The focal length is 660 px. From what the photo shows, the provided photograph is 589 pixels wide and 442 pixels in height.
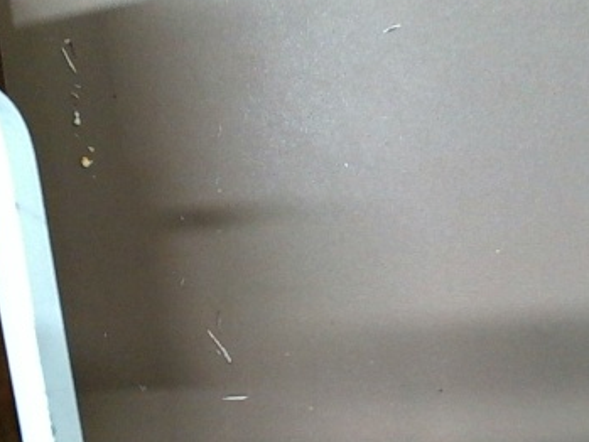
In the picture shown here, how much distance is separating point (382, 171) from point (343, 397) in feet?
0.32

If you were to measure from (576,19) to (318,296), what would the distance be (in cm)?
14.6

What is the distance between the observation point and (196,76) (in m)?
0.28

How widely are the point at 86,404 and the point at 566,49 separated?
255mm

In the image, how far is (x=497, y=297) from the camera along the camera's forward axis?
0.864 feet

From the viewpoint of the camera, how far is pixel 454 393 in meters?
0.27

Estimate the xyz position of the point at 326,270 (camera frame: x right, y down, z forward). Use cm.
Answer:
(1.3, 2.1, 27.6)

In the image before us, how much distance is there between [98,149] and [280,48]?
0.302ft

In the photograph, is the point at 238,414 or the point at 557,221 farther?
the point at 238,414

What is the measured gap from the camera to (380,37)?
26.7cm

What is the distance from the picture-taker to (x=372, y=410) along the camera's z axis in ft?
0.90

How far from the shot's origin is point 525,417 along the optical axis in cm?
26.3

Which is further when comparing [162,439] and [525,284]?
[162,439]

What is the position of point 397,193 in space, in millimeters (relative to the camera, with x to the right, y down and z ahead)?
(42, -11, 269)

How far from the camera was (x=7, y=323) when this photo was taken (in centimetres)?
13.4

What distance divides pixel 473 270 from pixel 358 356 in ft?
0.20

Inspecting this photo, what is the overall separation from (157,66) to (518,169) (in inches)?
6.12

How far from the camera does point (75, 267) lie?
29.8 cm

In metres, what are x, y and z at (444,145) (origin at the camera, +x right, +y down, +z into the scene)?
(0.060, -0.029, 0.264)

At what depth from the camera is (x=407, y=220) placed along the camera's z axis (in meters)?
0.27

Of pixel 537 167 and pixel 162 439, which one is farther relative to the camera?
pixel 162 439
